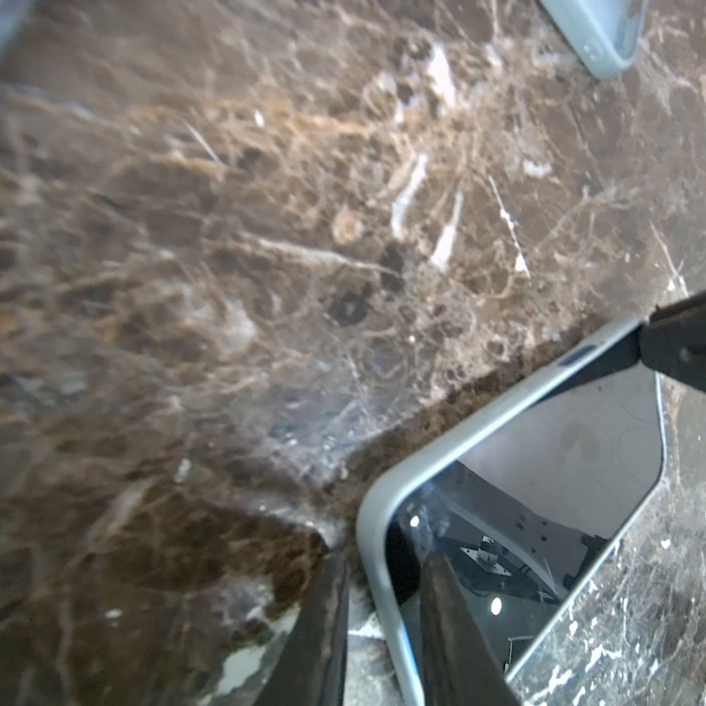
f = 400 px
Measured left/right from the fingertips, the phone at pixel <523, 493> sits 4.5 cm right.
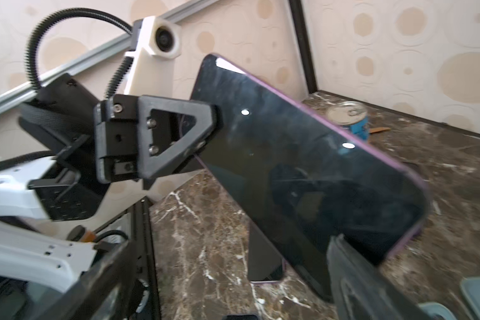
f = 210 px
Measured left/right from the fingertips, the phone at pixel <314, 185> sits 4.0 cm right.
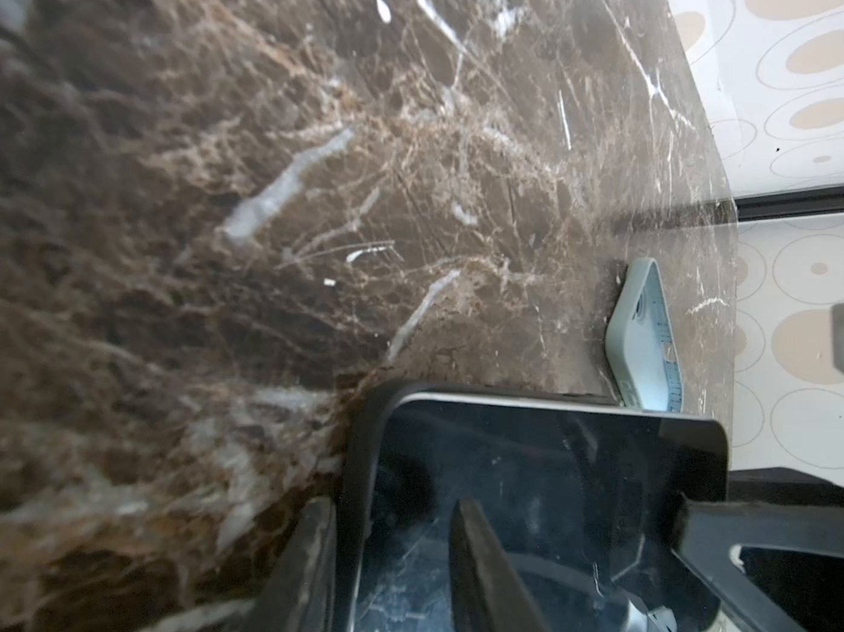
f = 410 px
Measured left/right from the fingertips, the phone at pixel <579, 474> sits 6.2 cm right.
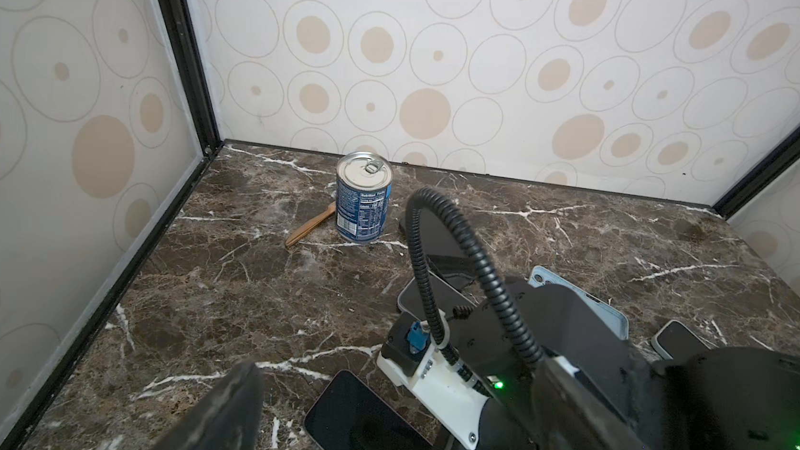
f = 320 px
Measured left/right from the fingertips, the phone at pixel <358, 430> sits 3.5 cm left.
